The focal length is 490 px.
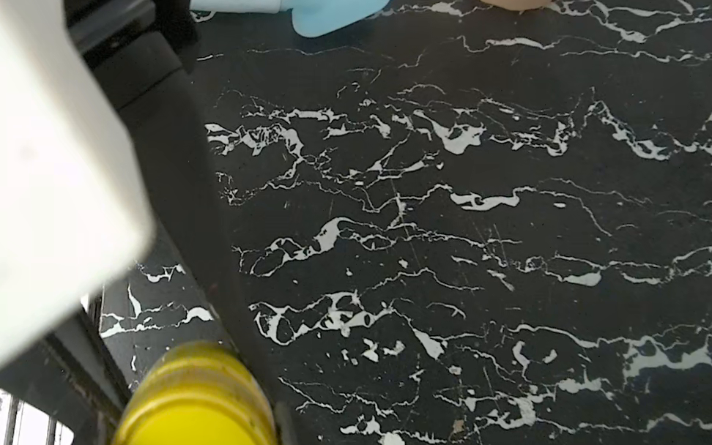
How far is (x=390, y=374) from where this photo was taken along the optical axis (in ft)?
1.259

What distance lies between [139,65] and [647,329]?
43.0cm

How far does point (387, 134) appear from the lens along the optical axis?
43.6 centimetres

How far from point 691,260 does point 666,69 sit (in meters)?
0.156

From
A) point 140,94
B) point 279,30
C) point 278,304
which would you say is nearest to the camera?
point 140,94

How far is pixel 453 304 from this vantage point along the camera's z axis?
409 mm

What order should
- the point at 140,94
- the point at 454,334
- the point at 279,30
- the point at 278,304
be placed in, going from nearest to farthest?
the point at 140,94 < the point at 278,304 < the point at 454,334 < the point at 279,30

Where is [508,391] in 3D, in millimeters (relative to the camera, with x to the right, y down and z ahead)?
(94, 105, 401)

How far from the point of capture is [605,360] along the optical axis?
0.425m

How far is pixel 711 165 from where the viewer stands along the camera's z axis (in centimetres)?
49.0

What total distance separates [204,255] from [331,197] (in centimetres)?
30.6

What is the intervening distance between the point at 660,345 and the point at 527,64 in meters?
0.218

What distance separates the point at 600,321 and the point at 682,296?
63mm

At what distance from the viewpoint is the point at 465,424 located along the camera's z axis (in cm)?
38.8

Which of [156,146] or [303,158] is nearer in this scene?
[156,146]

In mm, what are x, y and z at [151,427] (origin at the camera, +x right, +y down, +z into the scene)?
(-35, 33, 81)

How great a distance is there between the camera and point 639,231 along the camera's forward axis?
0.459 metres

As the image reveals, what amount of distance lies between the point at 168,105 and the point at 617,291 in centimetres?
41.3

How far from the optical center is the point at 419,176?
432 millimetres

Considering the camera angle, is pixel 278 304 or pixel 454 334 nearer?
pixel 278 304

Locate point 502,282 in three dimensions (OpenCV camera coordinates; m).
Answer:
(0.098, 0.038, 0.423)

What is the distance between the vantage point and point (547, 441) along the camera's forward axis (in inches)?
15.70

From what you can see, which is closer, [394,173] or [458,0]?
[394,173]
